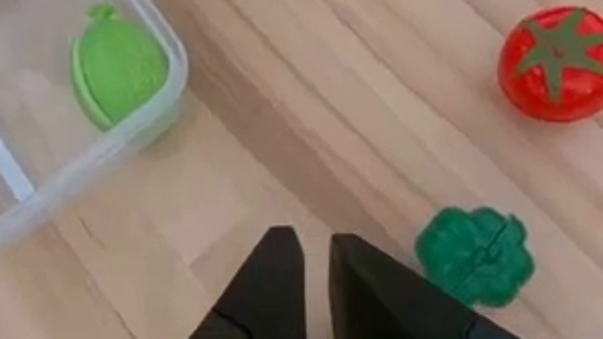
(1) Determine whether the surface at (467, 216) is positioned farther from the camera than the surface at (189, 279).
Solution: no
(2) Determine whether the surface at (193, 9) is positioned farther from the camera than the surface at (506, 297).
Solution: yes
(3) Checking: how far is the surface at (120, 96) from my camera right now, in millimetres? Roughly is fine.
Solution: 336 millimetres
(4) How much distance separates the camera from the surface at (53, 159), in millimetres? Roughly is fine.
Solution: 378 millimetres
